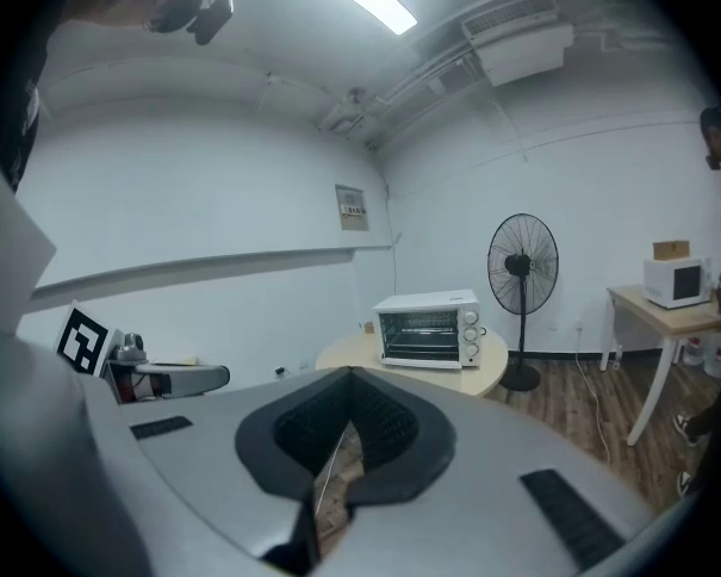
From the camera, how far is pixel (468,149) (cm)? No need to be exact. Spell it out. One hundred fifty-six centimetres
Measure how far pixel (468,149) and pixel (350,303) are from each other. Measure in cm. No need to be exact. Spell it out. Two hundred thirty centimetres
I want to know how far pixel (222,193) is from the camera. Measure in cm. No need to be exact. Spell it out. One hundred fourteen centimetres
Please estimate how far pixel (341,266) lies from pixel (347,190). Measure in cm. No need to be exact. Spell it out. Ninety-six centimetres
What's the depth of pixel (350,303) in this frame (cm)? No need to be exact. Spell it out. Two hundred sixteen centimetres
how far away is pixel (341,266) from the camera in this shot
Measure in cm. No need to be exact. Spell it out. Two hundred ten centimetres
